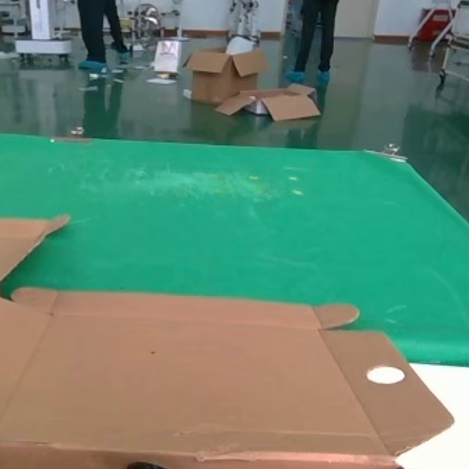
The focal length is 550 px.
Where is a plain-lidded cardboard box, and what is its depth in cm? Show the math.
Pixel: (224, 74)
Endpoints: (193, 75), (258, 75)
Span in pixels = 258 - 193 = 65 px
Physical span ~ 45.8 cm
Depth = focal length * physical span / span in pixels = 550 * 45.8 / 65 = 387.5 cm
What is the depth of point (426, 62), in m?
5.508
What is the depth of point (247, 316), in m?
0.474
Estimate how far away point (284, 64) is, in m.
4.956
